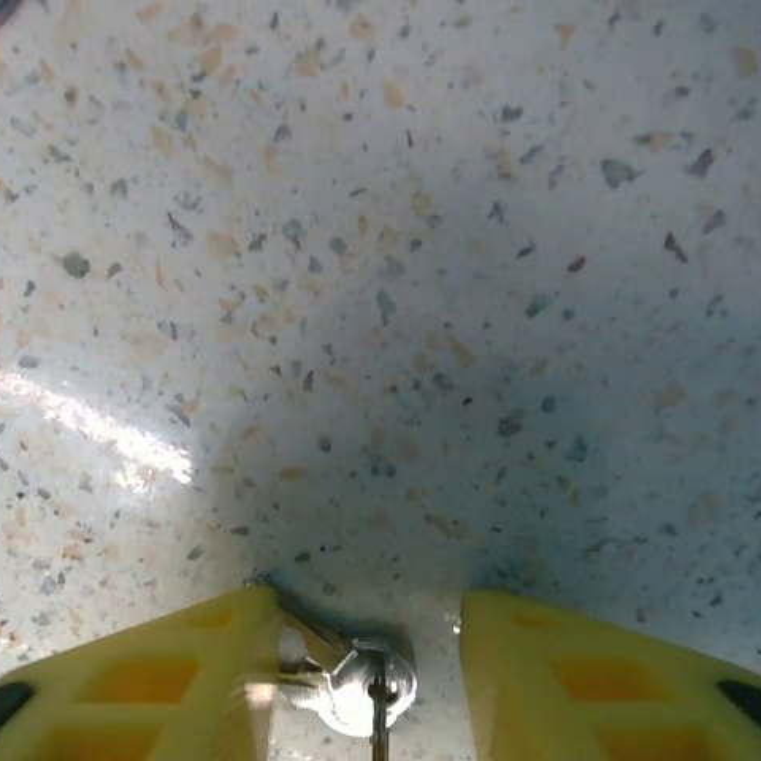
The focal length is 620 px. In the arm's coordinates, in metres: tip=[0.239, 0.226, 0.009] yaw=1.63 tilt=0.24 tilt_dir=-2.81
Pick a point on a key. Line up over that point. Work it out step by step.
Key: at (362, 674)
Where the gripper would land: (370, 614)
Gap right in the picture ≈ -0.002 m
Gap up in the picture ≈ -0.009 m
Picture right, in the arm's axes = (cos(yaw), sin(yaw)) = (cos(1.63), sin(1.63)) = (-0.059, 0.998)
Picture up, in the arm's axes = (-sin(yaw), cos(yaw)) = (-0.998, -0.059)
Move = gap right × picture right + gap up × picture up = -0.002 × (-0.059, 0.998) + (-0.009) × (-0.998, -0.059) = (0.009, -0.001) m
Goal = tip + move = (0.239, 0.226) + (0.009, -0.001) = (0.248, 0.225) m
Length of the move = √(0.009² + (-0.001)²) = 0.009 m
Already lined up (within 0.02 m)? 0.009 < 0.02, so yes
